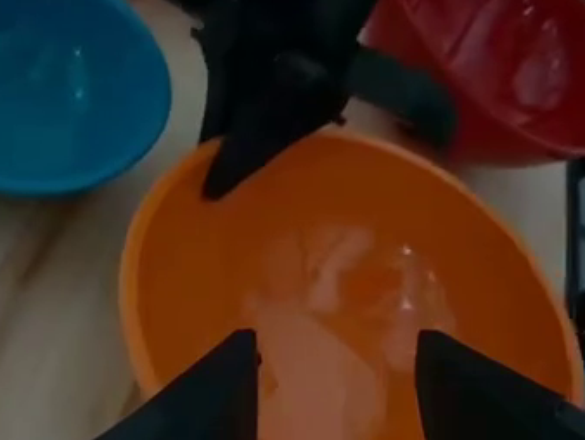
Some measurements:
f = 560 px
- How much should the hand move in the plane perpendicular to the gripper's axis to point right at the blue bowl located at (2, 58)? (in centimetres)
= left: 18.8; up: 5.7
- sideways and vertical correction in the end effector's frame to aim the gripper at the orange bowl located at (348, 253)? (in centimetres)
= right: 2.0; down: 5.7
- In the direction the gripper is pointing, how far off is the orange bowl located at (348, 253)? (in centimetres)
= 22.8
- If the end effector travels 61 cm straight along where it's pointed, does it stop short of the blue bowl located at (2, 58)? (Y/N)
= N
